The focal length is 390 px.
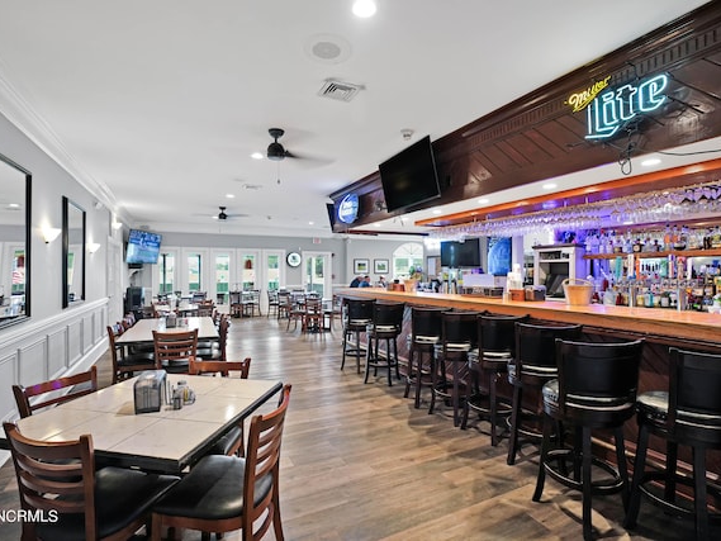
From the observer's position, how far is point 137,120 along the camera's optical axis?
3867 mm

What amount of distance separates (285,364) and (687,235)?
625cm

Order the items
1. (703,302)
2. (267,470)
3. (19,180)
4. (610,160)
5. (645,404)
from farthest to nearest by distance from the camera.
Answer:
1. (703,302)
2. (19,180)
3. (610,160)
4. (645,404)
5. (267,470)

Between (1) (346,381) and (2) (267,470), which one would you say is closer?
(2) (267,470)

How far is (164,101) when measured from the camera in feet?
11.3

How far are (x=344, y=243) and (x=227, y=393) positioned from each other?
12749 millimetres

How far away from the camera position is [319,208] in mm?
9038

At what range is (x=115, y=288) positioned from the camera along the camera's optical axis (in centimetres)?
882

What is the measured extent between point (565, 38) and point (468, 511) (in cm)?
307

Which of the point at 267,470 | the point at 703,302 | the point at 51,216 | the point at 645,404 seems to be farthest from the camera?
the point at 703,302

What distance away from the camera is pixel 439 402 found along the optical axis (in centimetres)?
442

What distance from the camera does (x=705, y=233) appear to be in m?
5.54

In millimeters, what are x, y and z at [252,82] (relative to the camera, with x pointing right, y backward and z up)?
(-874, -3099, 1516)

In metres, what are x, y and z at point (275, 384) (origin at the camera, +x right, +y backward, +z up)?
(-0.52, -2.33, -0.69)

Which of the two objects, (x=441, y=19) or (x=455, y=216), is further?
(x=455, y=216)

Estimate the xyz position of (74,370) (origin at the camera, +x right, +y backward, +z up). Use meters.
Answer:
(-3.86, -5.09, -1.35)

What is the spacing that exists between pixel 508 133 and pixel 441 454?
9.59 feet

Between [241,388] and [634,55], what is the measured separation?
332 centimetres

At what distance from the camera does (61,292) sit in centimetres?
463

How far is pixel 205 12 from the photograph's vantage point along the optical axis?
87.7 inches

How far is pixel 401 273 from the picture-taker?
15.7 meters

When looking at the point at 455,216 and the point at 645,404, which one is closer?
the point at 645,404

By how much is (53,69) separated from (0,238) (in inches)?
56.1
